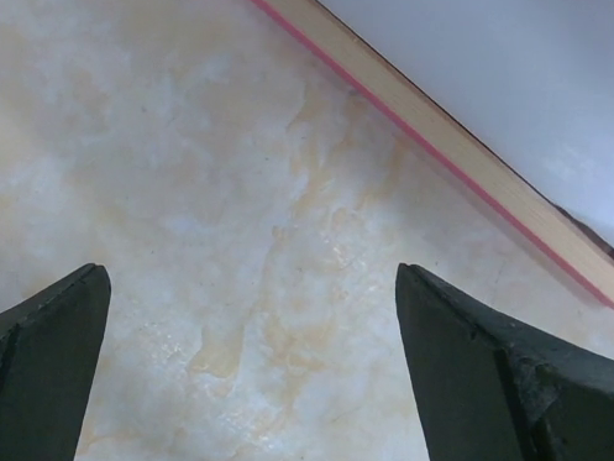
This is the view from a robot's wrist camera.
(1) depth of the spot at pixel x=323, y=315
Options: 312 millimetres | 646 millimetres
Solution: 312 millimetres
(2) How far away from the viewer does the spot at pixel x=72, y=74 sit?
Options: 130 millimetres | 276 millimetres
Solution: 276 millimetres
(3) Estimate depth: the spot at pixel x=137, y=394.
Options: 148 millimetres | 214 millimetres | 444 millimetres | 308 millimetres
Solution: 308 millimetres
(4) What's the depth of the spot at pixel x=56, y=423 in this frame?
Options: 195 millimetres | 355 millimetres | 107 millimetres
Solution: 107 millimetres
